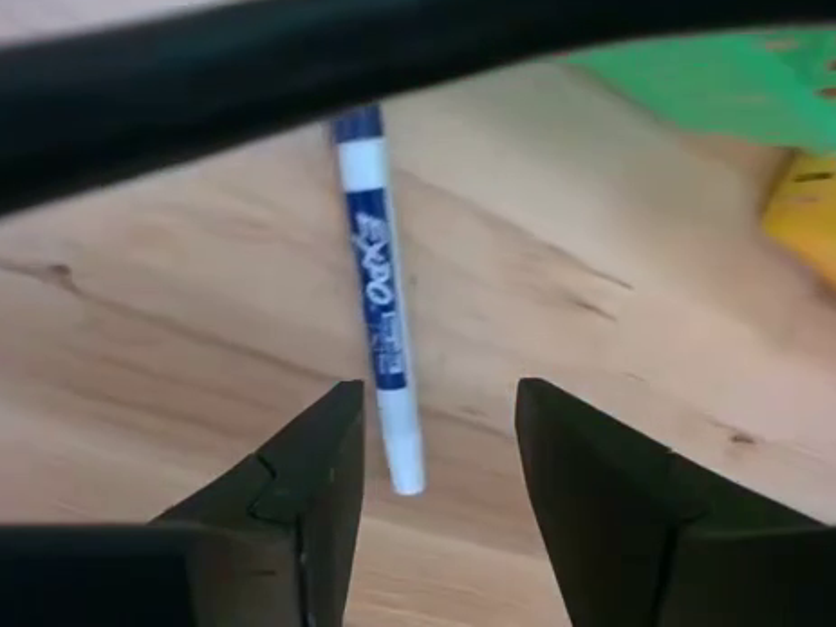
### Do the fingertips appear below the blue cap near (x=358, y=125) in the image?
yes

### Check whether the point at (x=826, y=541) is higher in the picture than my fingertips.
no

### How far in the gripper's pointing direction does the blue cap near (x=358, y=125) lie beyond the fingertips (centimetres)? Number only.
4

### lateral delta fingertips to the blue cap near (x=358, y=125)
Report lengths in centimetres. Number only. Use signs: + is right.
-2

